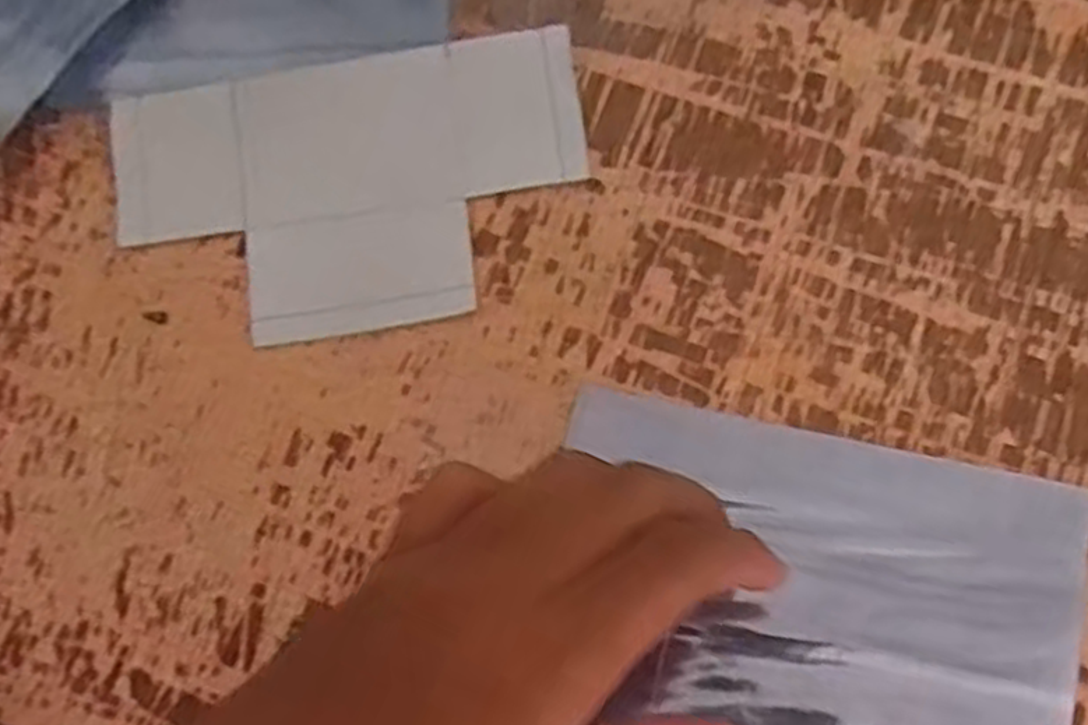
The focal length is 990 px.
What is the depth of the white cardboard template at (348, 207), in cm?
35.7
